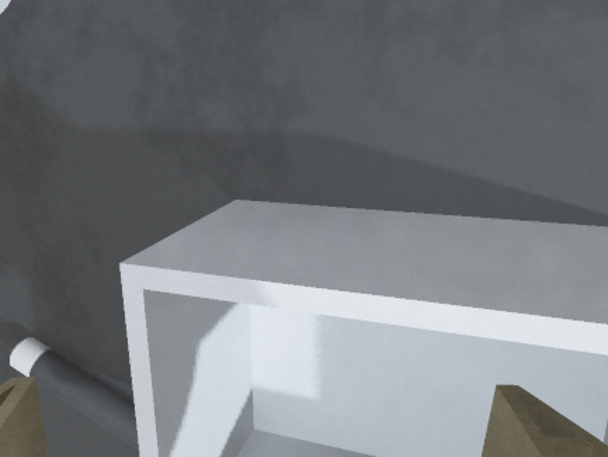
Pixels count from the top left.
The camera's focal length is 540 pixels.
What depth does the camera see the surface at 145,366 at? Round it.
10 cm
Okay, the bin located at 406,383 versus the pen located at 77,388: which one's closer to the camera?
the bin
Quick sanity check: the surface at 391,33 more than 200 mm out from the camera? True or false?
false
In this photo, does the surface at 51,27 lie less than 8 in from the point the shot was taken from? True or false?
true
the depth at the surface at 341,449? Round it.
15 cm
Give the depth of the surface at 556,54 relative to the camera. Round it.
11 cm
